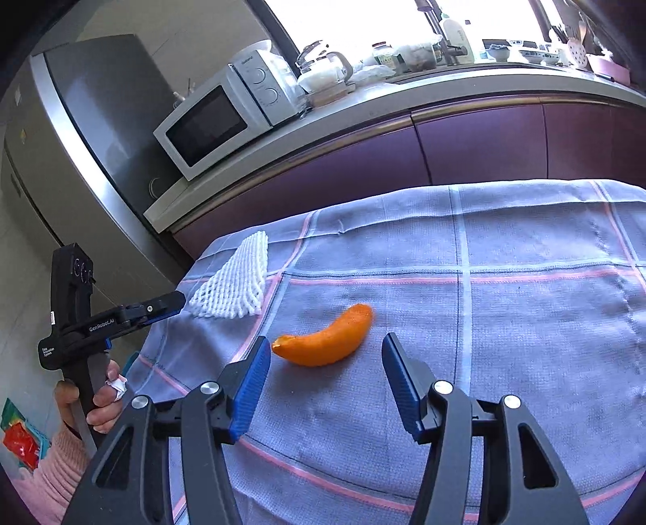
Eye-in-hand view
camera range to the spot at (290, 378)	168 mm
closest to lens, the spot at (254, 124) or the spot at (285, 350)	the spot at (285, 350)
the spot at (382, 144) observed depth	434 mm
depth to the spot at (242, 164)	490 mm
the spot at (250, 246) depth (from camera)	271 mm
